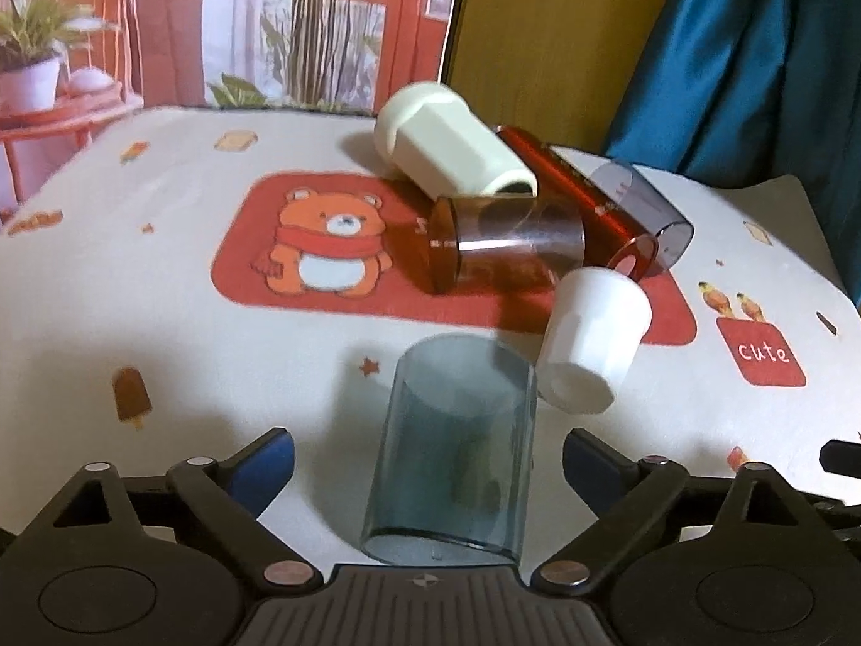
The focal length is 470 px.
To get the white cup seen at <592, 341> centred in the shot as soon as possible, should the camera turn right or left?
right
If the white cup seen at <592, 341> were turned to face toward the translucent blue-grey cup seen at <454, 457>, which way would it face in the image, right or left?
left
